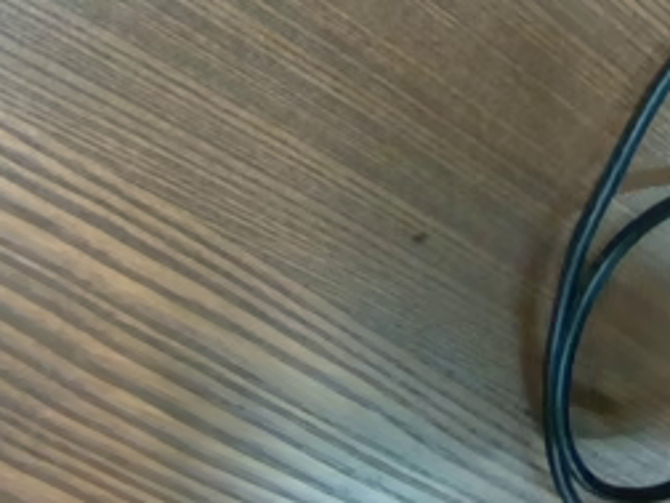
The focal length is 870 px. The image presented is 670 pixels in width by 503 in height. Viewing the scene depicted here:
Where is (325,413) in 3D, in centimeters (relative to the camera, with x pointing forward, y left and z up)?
(27.3, 0.2, -4.9)

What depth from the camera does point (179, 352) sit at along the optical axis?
0.25m

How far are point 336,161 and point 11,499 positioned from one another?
0.14 meters

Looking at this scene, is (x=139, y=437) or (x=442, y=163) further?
(x=139, y=437)

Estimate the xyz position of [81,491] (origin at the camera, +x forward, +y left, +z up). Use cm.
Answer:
(26.8, 7.4, -7.0)

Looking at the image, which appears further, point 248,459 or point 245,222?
point 248,459

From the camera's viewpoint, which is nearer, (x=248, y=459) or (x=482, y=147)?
(x=482, y=147)

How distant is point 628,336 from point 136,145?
168mm

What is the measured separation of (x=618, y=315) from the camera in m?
0.28

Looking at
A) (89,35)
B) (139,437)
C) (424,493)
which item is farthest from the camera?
(424,493)

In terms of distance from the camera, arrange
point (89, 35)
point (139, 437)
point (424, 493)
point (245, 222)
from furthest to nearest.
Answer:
1. point (424, 493)
2. point (139, 437)
3. point (245, 222)
4. point (89, 35)

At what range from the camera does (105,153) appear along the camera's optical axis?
224mm

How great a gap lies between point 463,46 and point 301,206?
2.46 inches

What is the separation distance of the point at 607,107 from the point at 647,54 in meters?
0.02

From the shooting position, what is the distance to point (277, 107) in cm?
22.8

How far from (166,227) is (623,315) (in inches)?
5.83

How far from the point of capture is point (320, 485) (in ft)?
0.93

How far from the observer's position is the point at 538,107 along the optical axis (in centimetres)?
24.2

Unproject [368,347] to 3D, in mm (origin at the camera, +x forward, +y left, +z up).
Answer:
(265, -10, -28)

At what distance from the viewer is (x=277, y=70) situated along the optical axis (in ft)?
0.73

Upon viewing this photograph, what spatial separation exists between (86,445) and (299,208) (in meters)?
0.09

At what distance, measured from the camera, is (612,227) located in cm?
26.4

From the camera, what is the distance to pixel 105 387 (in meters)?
0.25
